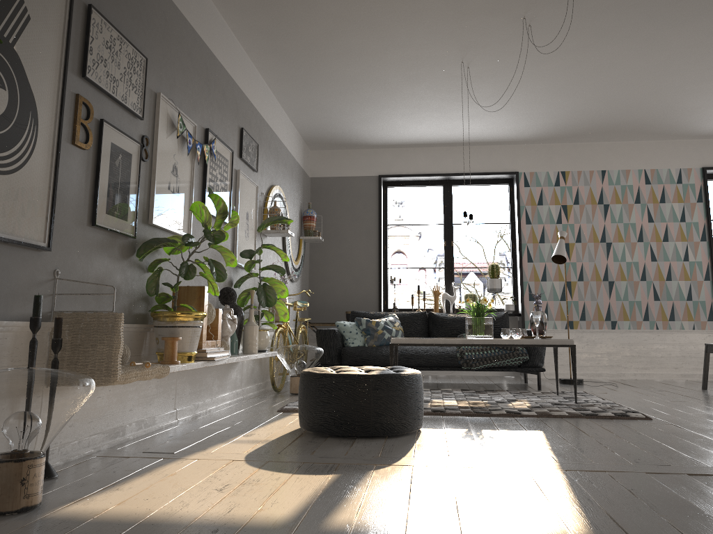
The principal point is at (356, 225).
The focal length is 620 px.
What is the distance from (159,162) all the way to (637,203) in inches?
249

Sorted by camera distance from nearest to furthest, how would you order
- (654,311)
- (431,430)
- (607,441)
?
(607,441) < (431,430) < (654,311)

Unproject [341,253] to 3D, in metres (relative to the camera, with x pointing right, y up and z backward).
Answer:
(-0.20, -0.38, -8.15)

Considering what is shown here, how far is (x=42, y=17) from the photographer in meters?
2.53

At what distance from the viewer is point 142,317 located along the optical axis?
11.2ft

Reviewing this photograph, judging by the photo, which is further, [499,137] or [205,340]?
[499,137]

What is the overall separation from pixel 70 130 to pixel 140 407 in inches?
61.3

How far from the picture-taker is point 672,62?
18.4 feet

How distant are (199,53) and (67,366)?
2.56 meters

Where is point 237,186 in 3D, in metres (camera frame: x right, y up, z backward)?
(-0.99, 0.32, -5.13)

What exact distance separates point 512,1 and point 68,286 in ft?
11.9

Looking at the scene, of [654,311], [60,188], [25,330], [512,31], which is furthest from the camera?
[654,311]

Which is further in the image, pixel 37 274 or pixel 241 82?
pixel 241 82

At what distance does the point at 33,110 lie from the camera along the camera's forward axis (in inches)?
96.9

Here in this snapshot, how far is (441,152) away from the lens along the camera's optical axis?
823 centimetres

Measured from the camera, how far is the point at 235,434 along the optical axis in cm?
338

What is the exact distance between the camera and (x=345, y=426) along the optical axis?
10.7 feet

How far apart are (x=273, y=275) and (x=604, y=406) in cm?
305

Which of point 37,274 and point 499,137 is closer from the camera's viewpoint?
point 37,274

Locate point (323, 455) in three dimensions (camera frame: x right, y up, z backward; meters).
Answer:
(-0.15, -1.06, -2.82)

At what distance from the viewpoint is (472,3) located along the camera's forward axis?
4.62m

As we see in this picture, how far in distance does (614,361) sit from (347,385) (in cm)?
537

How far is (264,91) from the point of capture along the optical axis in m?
6.08
